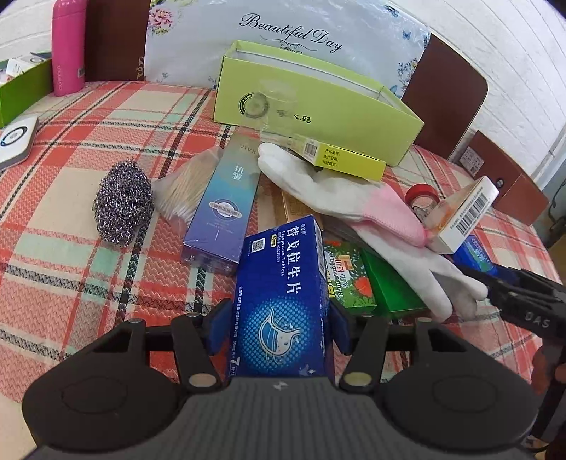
Operator: I'd like the distance from the camera to pixel column 369, row 303.
A: 7 in B: 13 in C: 49 in D: 26 in
Robot: A
Operator: How far off is pixel column 492, row 211 from whoever took this picture?
A: 17 in B: 29 in
Robot: A
Operator: Tell me the distance from the viewpoint to pixel column 256, row 268.
A: 6 in B: 3 in
Robot: A
Operator: Give me the depth of pixel column 104, row 226.
A: 10 in B: 3 in C: 6 in
Robot: C
Operator: How much distance separates the camera from pixel column 64, row 264?
A: 6 in B: 10 in C: 3 in
Robot: A
Operator: How do pixel column 324, row 99 and pixel column 70, row 234 compare, which is closer to the camera?
A: pixel column 70, row 234 B: pixel column 324, row 99
Robot: A
